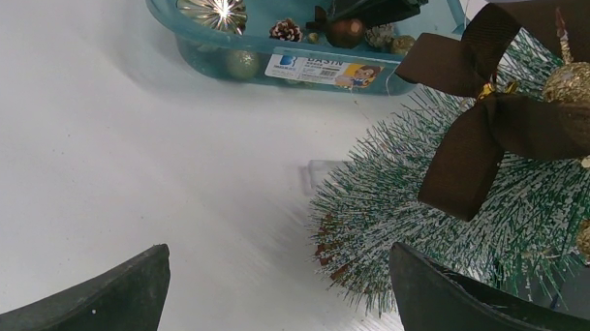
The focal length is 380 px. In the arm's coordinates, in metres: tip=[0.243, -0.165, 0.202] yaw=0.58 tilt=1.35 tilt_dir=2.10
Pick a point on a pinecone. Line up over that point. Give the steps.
Pinecone: at (287, 30)
Where the gripper would land: (232, 328)
Error right in the picture ~ 0.042 m
Error up in the picture ~ 0.330 m
Picture right, in the arm's axes = (cos(yaw), sin(yaw)) = (cos(0.58), sin(0.58)) = (0.836, 0.548)
Picture up, in the arm's axes = (-sin(yaw), cos(yaw)) = (-0.548, 0.836)
Move = error right * picture right + error up * picture up = 0.042 * (0.836, 0.548) + 0.330 * (-0.548, 0.836) = (-0.146, 0.299) m
Target = tip + move = (0.243, -0.165) + (-0.146, 0.299) = (0.097, 0.134) m
Distance to move = sqrt((-0.146)**2 + 0.299**2) = 0.333 m
Lined up already (within 0.02 m)? 0.333 >= 0.02, so no
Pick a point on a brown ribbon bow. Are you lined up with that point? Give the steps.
Brown ribbon bow: at (522, 126)
Where the gripper would land: (232, 328)
Error right in the picture ~ 0.067 m
Error up in the picture ~ 0.025 m
Picture right, in the arm's axes = (cos(yaw), sin(yaw)) = (cos(0.58), sin(0.58)) = (0.836, 0.548)
Picture up, in the arm's axes = (-sin(yaw), cos(yaw)) = (-0.548, 0.836)
Move = error right * picture right + error up * picture up = 0.067 * (0.836, 0.548) + 0.025 * (-0.548, 0.836) = (0.042, 0.058) m
Target = tip + move = (0.243, -0.165) + (0.042, 0.058) = (0.285, -0.107) m
Distance to move = sqrt(0.042**2 + 0.058**2) = 0.072 m
Lined up (within 0.02 m)? 0.072 >= 0.02, so no
